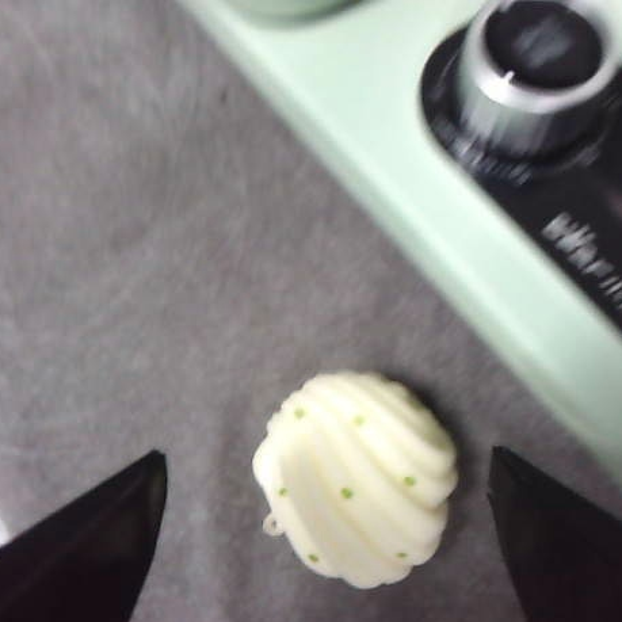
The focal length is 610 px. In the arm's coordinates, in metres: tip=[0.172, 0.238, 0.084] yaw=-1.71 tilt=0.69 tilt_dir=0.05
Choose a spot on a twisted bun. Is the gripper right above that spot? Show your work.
Twisted bun: at (357, 477)
Going straight down, the gripper lands at: (348, 479)
Offset right in the image ~ 0.002 m
Offset up in the image ~ 0.000 m
Image right, in the arm's axes = (cos(yaw), sin(yaw)) = (cos(-1.71), sin(-1.71)) = (-0.139, -0.990)
Image up, in the arm's axes = (-sin(yaw), cos(yaw)) = (0.990, -0.139)
Move = offset right * image right + offset up * image up = 0.002 * (-0.139, -0.990) + 0.000 * (0.990, -0.139) = (0.000, -0.002) m
New position = tip + move = (0.172, 0.238) + (0.000, -0.002) = (0.172, 0.236) m
Distance to move = sqrt(0.000**2 + (-0.002)**2) = 0.002 m
Lined up (within 0.02 m)? 0.002 < 0.02, so yes
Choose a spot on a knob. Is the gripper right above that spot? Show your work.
Knob: at (537, 68)
Going straight down, the gripper lands at: (348, 479)
Offset right in the image ~ 0.045 m
Offset up in the image ~ 0.084 m
Image right, in the arm's axes = (cos(yaw), sin(yaw)) = (cos(-1.71), sin(-1.71)) = (-0.139, -0.990)
Image up, in the arm's axes = (-sin(yaw), cos(yaw)) = (0.990, -0.139)
Move = offset right * image right + offset up * image up = 0.045 * (-0.139, -0.990) + 0.084 * (0.990, -0.139) = (0.077, -0.056) m
New position = tip + move = (0.172, 0.238) + (0.077, -0.056) = (0.249, 0.182) m
Distance to move = sqrt(0.077**2 + (-0.056)**2) = 0.095 m
Lined up (within 0.02 m)? 0.095 >= 0.02, so no
